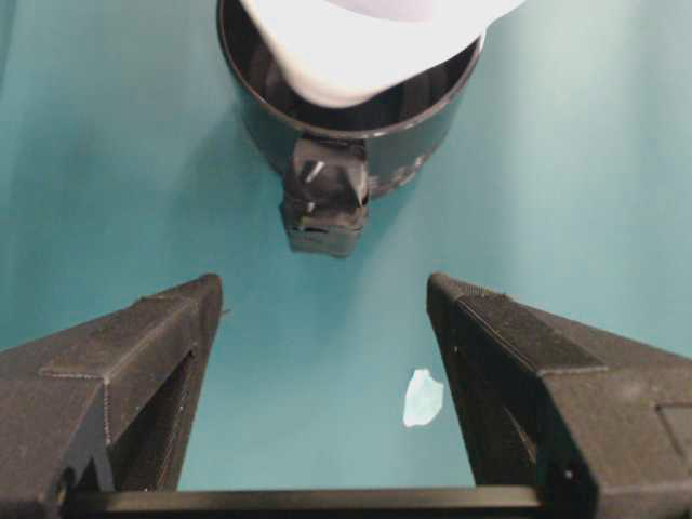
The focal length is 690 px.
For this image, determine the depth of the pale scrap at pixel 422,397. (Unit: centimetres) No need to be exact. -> 22
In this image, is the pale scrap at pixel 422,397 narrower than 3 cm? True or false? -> true
